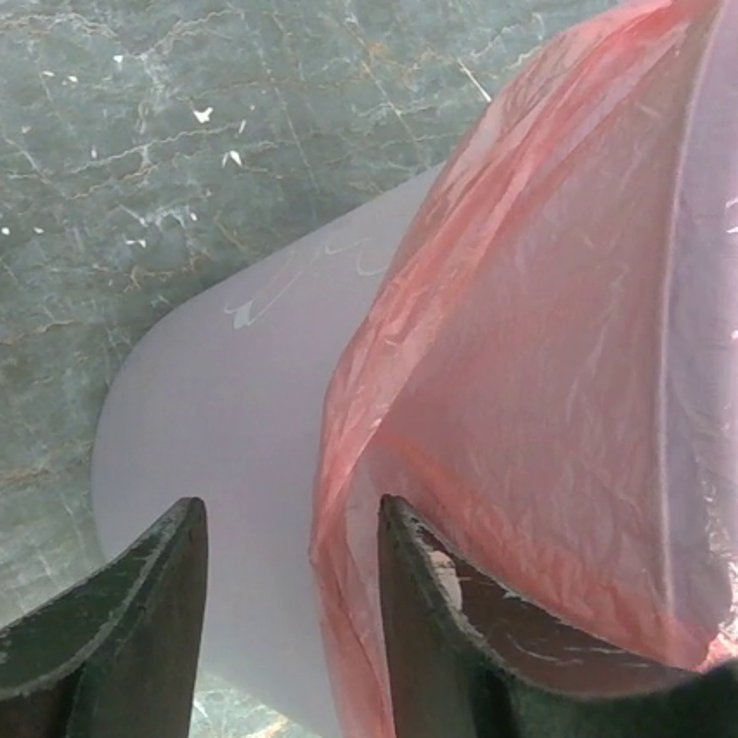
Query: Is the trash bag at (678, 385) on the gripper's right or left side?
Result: right
